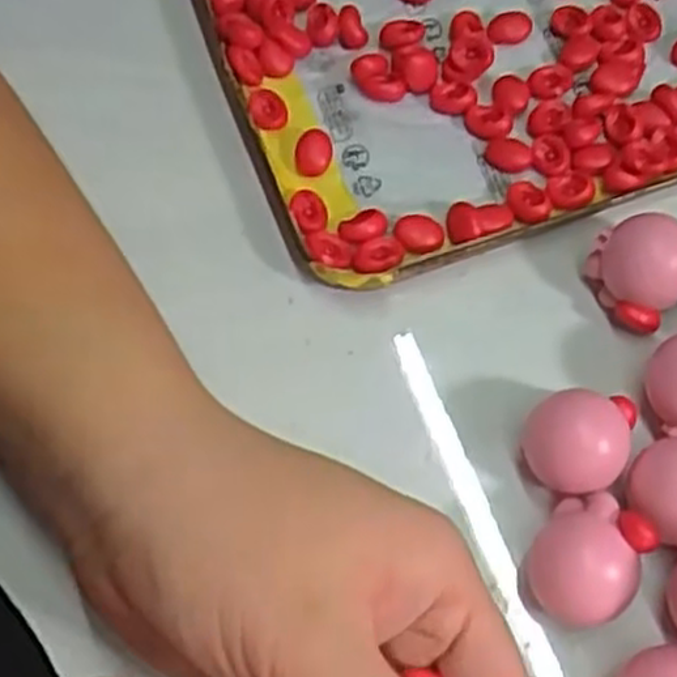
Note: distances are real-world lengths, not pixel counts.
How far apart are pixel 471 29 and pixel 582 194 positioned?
75 mm

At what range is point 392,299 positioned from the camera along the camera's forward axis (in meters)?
0.297

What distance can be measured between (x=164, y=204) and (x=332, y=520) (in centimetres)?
14.7

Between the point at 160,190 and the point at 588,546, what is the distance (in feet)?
0.593

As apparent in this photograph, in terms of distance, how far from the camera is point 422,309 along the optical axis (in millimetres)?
294

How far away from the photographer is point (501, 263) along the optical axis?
297mm

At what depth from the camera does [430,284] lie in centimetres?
29.6

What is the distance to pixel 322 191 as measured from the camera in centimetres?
30.6

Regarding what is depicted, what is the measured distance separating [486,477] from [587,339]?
2.14 inches

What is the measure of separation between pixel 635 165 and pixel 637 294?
45 millimetres

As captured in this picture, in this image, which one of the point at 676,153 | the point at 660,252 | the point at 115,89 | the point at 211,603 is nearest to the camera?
the point at 211,603

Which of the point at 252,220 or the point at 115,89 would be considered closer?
the point at 252,220

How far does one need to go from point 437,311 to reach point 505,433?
0.044m

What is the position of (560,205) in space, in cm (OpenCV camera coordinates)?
(7.2, -4.3, 29.9)

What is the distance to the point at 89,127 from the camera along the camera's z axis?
34.3 cm

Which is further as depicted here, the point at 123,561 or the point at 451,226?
the point at 451,226

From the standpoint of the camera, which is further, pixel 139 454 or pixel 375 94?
pixel 375 94

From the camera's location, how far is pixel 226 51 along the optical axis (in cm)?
32.1

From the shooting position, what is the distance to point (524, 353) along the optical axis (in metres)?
0.286

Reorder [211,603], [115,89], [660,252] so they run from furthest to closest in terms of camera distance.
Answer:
[115,89] → [660,252] → [211,603]

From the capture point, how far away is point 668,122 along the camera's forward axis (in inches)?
11.91

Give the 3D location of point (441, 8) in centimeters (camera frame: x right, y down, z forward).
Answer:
(3.7, -11.9, 33.2)

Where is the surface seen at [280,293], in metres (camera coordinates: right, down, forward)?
(-0.018, -0.014, 0.300)
